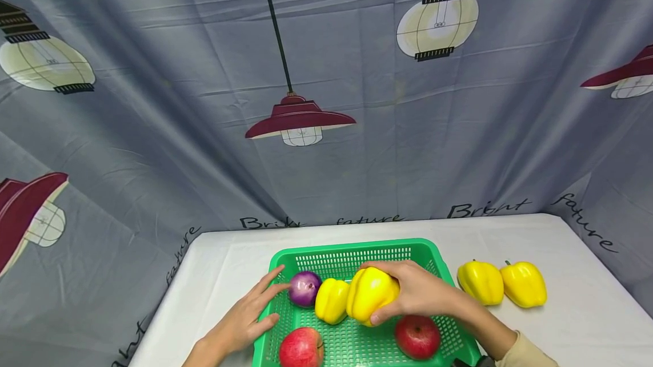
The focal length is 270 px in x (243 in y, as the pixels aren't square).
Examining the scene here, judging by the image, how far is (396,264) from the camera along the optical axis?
1.344ft

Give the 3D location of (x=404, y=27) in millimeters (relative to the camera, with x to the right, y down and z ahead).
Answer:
(115, -255, 390)

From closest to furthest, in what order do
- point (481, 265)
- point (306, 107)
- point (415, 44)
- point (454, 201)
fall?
point (415, 44), point (306, 107), point (481, 265), point (454, 201)

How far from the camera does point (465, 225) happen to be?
69.7cm

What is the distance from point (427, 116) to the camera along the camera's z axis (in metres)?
0.51

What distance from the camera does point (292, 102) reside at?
46.4 centimetres

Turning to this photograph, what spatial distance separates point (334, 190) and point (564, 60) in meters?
0.49

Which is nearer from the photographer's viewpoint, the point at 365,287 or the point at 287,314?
the point at 365,287

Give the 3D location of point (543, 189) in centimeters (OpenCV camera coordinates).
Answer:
(54.3, 1.6, 65.3)

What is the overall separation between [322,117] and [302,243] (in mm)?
386

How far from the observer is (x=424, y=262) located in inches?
22.32

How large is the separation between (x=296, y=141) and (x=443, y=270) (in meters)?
0.39

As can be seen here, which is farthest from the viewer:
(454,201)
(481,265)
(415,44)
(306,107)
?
(454,201)

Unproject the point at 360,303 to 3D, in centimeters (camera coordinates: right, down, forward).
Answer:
(5.1, 20.0, 40.4)

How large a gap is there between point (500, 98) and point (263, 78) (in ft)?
1.38

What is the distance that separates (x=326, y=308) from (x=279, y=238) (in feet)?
0.92

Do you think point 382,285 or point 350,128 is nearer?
point 382,285

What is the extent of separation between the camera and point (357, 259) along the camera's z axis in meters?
0.57

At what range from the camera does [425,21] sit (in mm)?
386

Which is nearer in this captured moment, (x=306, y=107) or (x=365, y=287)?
(x=365, y=287)

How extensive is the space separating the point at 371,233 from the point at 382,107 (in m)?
0.38

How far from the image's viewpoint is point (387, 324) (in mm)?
518

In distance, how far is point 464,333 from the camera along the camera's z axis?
40.9cm
